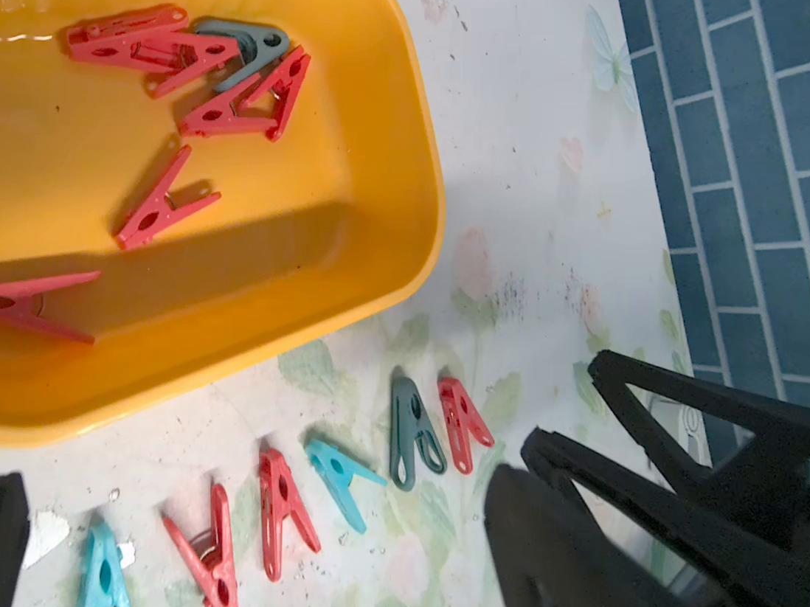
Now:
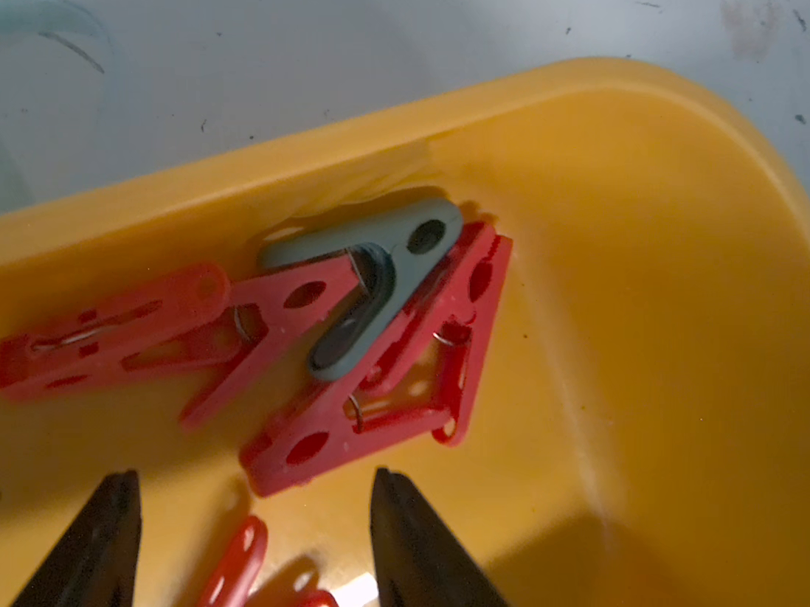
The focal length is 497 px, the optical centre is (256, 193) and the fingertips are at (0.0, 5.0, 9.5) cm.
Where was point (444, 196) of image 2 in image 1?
[282, 31]
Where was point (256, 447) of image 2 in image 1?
[187, 111]
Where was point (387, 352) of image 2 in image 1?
[250, 87]
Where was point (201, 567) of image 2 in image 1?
[152, 170]
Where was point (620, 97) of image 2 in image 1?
out of view
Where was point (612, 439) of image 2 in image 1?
[348, 162]
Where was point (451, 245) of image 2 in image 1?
[283, 51]
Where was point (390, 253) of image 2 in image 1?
[255, 42]
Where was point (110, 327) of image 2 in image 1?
[128, 27]
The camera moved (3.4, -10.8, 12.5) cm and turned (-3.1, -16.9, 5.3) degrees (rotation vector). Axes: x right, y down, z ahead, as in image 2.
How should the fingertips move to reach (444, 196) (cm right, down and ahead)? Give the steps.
In image 1: (282, 31)
Lens distortion: small, but non-square pixels can throw off triangulation
Depth by eye ≈ 14.0 cm
Right of the camera = (x - centre x) × depth / focal length = (444 - 256) × 14.0 / 497 = 5.3 cm
Down from the camera = (y - centre y) × depth / focal length = (196 - 193) × 14.0 / 497 = 0.1 cm
Offset = (right, down, depth) - fingertips = (5.3, 0.1, 14.0) - (0.0, 5.0, 9.5) = (5.3, -4.9, 4.5) cm
If I closed now, would that point be between the fingertips? no
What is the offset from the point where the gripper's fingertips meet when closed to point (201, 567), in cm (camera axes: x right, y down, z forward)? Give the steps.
In image 1: (152, 170)
Lens distortion: small
Corrected for the turn = (152, 170) rotated by (3.1, 16.9, -5.3) degrees = (297, 146)
Shift in y = 146 - 567 = -421 px
Pixels from centre = 146 - 193 = -47 px
Depth = (focal length × move down - pixels from centre × move ahead) / shift = (497 × (-10.8) - (-47) × 12.5) / (-421) = (-5367.6 - (-587.5)) / (-421) = -4780.1 / (-421) = 11.4 cm
Right of the camera ≈ -1.3 cm
Down from the camera ≈ 8.0 cm
Offset = (right, down, depth) - fingertips = (-1.3, 8.0, 11.4) - (0.0, 5.0, 9.5) = (-1.3, 3.0, 1.9) cm
If I closed now, would that point be between the fingertips? no
